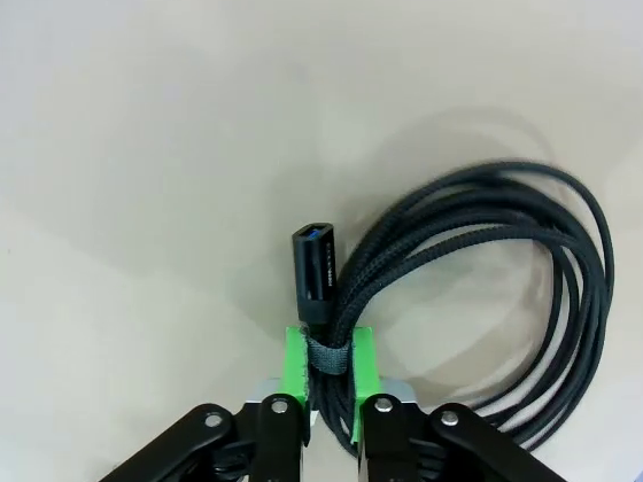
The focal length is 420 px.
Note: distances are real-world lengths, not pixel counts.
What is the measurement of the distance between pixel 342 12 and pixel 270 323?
0.117 meters

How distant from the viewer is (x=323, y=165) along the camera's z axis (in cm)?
14.1

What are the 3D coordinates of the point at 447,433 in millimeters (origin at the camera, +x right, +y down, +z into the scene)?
(33, 49, 96)

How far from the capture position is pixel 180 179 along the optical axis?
0.451ft

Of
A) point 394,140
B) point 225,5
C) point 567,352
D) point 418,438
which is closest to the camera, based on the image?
point 418,438

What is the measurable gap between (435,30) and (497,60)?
2.6cm

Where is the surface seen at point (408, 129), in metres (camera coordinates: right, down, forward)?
(0.030, -0.039, 0.139)

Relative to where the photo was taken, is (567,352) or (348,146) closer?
(348,146)

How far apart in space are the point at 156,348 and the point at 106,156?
3.13 inches

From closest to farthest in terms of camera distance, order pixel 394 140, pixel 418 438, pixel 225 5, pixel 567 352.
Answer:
pixel 418 438, pixel 225 5, pixel 394 140, pixel 567 352

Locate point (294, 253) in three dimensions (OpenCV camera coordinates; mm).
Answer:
(-9, 4, 135)

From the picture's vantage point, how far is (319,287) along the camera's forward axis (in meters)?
0.137

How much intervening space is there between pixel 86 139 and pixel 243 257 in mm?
73

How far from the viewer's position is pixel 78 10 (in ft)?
0.370

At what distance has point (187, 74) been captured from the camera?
12.6 cm

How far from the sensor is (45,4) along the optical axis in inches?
4.31

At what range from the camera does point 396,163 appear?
143mm

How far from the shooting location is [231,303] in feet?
0.507

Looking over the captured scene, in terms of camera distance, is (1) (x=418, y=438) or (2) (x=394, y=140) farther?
(2) (x=394, y=140)

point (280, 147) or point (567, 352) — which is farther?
point (567, 352)

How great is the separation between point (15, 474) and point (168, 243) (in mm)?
206

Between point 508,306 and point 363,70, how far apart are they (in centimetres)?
11.5

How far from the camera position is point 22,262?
140 millimetres
